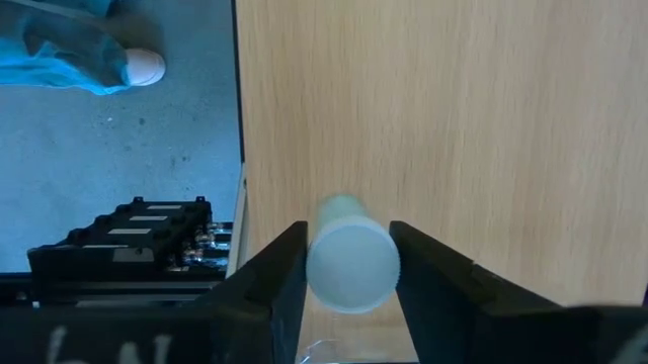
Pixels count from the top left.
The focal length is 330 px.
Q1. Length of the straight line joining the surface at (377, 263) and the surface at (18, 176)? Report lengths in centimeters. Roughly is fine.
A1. 154 cm

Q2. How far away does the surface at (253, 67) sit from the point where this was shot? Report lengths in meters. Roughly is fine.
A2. 0.13 m

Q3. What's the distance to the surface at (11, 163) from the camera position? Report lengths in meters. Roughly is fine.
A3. 1.15 m

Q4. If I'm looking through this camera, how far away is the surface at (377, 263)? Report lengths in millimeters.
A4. 82 mm

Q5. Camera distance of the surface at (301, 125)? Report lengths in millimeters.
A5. 133 mm

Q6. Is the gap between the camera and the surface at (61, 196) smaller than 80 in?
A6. yes

